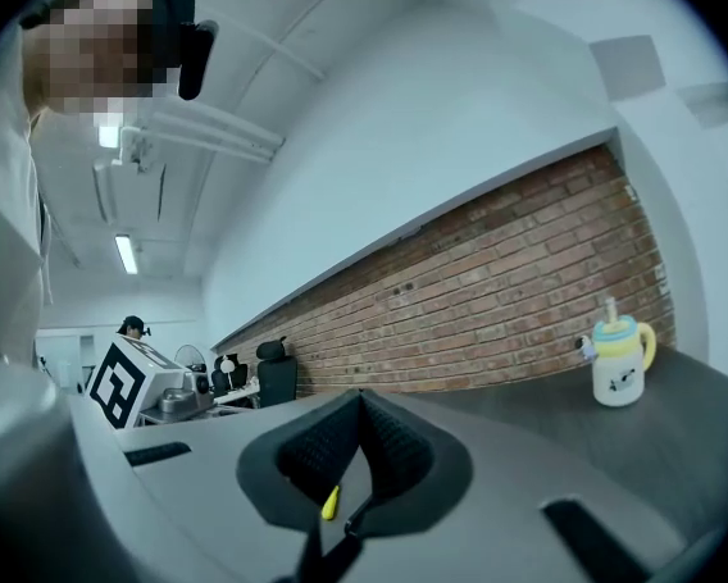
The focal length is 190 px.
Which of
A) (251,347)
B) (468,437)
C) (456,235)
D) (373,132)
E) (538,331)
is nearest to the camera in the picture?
(468,437)

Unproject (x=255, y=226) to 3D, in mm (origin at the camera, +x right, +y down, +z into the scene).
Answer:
(-1004, -616, 1619)

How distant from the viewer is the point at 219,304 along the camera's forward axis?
2.421m

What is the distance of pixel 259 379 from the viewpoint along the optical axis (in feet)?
4.648

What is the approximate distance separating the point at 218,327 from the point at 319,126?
2991mm

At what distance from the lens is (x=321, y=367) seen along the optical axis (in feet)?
4.118

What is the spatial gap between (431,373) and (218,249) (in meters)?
3.213

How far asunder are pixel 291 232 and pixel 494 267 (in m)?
1.178

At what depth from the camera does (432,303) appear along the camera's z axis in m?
0.805

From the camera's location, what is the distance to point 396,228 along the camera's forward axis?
772 mm

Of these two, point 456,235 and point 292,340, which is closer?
point 456,235

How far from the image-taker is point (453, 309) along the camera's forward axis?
0.752 metres

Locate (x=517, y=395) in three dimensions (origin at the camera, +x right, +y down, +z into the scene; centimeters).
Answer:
(42.5, 28.3, 41.3)

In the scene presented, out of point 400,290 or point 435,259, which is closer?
point 435,259

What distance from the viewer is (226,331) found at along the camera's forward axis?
227.5 cm

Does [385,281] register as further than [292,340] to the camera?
No

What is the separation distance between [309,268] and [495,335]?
98.7 cm

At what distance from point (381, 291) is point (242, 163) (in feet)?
6.785

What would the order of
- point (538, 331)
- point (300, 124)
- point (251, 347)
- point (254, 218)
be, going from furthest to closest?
point (251, 347)
point (254, 218)
point (300, 124)
point (538, 331)

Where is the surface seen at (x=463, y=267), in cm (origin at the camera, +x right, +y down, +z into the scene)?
(39.8, -9.9, 72.7)

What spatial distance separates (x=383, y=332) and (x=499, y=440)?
0.697 meters

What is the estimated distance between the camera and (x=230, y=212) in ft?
7.222

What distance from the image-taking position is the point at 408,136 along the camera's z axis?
719 mm
